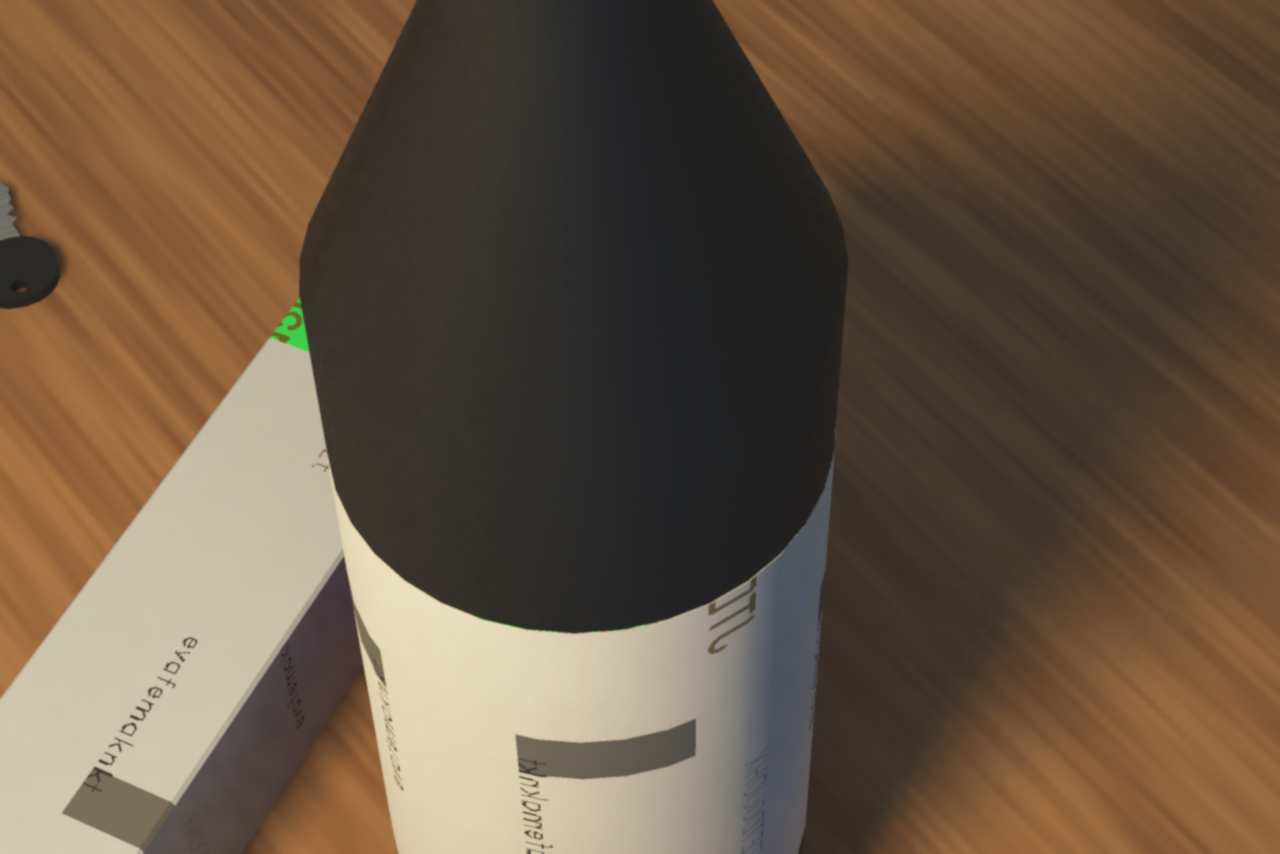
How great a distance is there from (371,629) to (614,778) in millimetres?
44

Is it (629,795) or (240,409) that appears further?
(240,409)

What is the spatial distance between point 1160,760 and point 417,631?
20.3cm

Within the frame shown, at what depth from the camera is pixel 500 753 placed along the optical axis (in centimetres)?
38.9

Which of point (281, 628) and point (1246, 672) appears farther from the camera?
point (1246, 672)

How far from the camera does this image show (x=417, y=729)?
1.311 ft

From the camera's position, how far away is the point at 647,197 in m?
0.315

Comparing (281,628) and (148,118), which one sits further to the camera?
(148,118)

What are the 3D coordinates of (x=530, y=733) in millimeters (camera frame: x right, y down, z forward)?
(-16, 46, 382)

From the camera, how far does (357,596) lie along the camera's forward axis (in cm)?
39.2

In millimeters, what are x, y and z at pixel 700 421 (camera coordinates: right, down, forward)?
(8, -1, 331)

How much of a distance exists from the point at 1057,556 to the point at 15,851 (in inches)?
8.89

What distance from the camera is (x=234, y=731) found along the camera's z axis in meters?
0.482

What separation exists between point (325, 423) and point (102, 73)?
1.021 ft

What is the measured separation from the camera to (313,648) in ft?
1.655

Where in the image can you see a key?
(23,261)

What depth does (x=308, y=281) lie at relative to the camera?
0.348m

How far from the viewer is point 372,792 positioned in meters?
0.516
